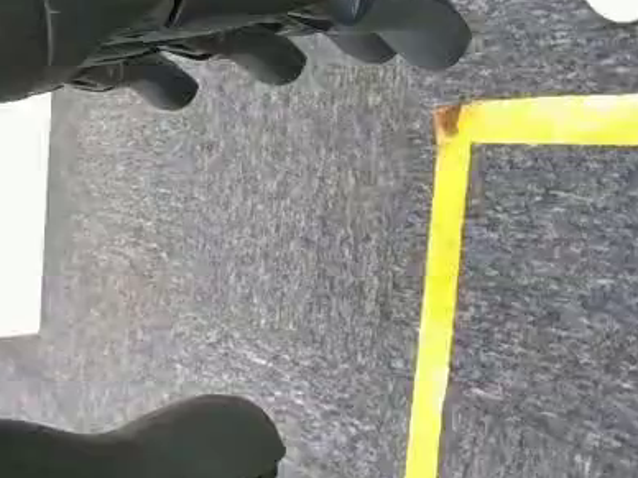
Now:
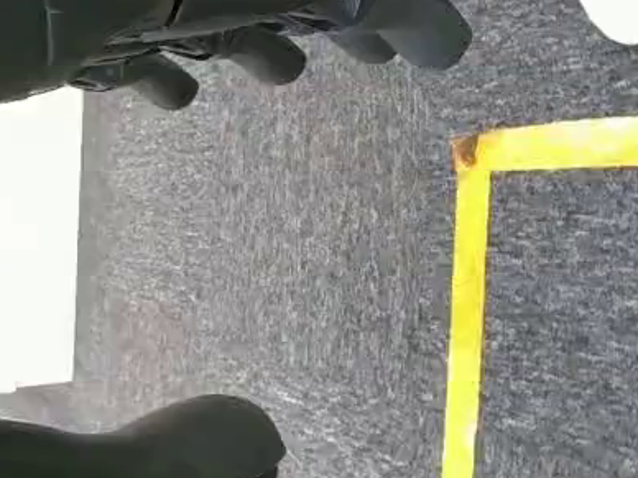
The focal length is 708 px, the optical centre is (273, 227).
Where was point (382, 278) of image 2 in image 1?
[357, 245]
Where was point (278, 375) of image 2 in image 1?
[249, 336]
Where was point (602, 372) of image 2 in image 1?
[572, 347]
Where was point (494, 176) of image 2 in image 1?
[474, 148]
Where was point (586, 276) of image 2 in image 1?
[561, 253]
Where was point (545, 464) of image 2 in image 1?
[510, 434]
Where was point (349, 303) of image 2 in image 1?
[323, 268]
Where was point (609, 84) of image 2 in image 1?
[595, 61]
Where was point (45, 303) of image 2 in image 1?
[12, 254]
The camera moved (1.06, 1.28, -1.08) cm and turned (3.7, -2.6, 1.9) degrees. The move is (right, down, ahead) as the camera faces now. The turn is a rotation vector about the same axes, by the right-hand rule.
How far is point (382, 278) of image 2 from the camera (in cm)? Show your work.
In image 1: (357, 245)
Lens distortion: small
Corrected for the turn = (357, 245) rotated by (-3.7, 2.6, -1.9) degrees = (391, 288)
Parallax in y = 288 - 278 = 10 px
Pixels from centre = 288 - 227 = 61 px
Depth = (focal length * move down - pixels from centre * move ahead) / parallax = (708 * 1.28 - 61 * (-1.08)) / 10 = (906.24 - (-65.88)) / 10 = 972.12 / 10 = 97.2 cm
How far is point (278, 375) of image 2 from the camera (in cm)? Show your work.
In image 1: (249, 336)
Lens distortion: small
Corrected for the turn = (249, 336) rotated by (-3.7, 2.6, -1.9) degrees = (285, 383)
Parallax in y = 383 - 375 = 8 px, too small to triangulate
Depth: about 117.9 cm
